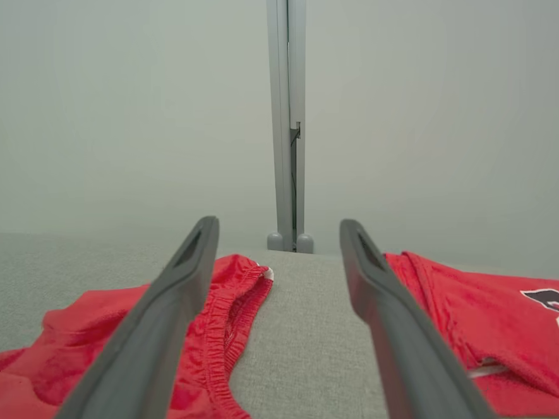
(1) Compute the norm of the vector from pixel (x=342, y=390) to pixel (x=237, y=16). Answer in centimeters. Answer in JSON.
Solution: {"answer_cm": 63}
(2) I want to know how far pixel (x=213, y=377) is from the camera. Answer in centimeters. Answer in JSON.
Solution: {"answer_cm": 23}
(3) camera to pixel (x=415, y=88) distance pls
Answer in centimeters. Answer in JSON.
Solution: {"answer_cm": 57}
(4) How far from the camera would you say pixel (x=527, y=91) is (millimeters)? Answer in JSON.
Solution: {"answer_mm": 529}
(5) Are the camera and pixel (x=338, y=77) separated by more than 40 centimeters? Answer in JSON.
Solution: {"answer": true}
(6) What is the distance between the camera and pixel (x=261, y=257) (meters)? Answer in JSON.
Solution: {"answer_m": 0.44}
